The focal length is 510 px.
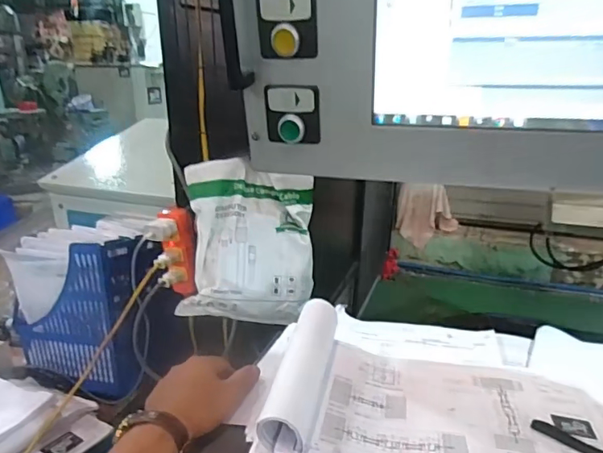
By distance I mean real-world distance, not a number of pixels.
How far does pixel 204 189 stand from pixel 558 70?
51.0 centimetres

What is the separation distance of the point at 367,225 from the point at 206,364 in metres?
2.297

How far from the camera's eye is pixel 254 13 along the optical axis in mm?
533

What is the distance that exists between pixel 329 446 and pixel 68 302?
30.42 inches

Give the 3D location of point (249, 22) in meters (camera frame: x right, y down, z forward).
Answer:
(-0.052, -0.196, 0.536)

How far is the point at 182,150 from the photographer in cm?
93.8

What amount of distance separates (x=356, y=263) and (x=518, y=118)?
2088 millimetres

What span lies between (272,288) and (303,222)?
0.120 m

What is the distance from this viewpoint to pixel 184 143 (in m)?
0.939

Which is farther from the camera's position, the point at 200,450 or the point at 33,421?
the point at 33,421

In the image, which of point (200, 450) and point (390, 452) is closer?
point (390, 452)

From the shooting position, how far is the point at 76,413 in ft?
2.948

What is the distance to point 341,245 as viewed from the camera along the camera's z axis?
7.398 feet

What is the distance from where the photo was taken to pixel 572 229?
2.315m

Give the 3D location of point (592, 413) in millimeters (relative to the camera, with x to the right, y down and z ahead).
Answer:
(284, 184, 477)

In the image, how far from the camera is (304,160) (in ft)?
2.027

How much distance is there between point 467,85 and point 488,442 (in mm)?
329

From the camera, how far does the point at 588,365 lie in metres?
0.577

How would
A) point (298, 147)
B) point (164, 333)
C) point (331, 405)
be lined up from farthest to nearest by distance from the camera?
point (164, 333) > point (298, 147) > point (331, 405)

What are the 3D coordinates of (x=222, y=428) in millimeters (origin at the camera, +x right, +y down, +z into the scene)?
(-81, 207, 490)

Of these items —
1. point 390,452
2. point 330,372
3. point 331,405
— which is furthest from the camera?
point 330,372

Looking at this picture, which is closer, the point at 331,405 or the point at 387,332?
the point at 331,405

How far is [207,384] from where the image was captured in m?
0.506
